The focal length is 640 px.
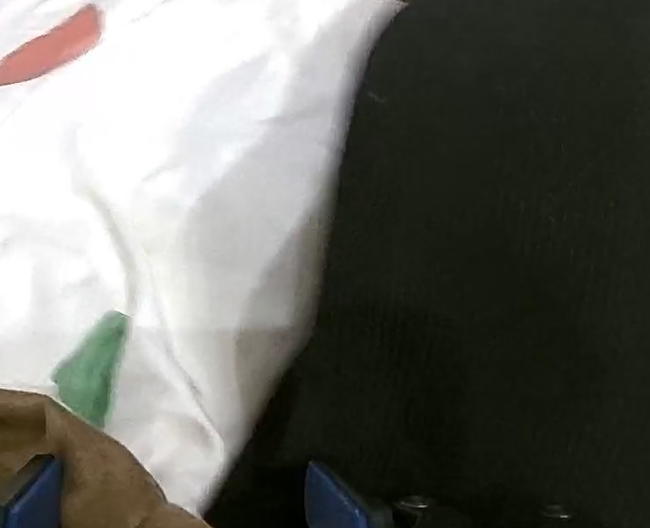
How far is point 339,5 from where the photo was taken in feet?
1.024

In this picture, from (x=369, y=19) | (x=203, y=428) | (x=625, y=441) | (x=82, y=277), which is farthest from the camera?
(x=369, y=19)

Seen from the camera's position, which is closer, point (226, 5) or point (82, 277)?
point (82, 277)

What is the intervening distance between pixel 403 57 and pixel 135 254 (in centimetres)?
13.2

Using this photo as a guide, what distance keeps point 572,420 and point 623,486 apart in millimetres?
17

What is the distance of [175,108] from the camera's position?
28.2 centimetres

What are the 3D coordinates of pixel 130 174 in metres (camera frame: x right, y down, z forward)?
(-0.079, -0.038, 0.260)

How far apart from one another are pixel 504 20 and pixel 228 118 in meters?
0.152

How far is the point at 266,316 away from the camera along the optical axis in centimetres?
22.2

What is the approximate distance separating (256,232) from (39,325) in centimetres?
8.7

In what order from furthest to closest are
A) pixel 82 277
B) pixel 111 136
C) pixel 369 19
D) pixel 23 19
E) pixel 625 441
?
pixel 23 19, pixel 369 19, pixel 111 136, pixel 82 277, pixel 625 441

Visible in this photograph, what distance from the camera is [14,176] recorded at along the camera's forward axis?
0.261 meters

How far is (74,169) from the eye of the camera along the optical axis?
26.3 cm

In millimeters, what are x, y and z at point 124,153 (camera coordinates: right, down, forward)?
(-84, -48, 267)

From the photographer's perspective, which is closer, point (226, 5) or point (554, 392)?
point (554, 392)

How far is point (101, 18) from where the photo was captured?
331 millimetres

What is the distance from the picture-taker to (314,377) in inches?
5.51

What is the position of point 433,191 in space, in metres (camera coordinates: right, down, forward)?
(0.023, -0.015, 0.134)

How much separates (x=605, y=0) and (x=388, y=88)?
70 millimetres

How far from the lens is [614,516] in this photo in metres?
0.111

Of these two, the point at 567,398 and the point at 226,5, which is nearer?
the point at 567,398

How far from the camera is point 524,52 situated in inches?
5.72

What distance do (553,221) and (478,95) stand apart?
1.31 inches
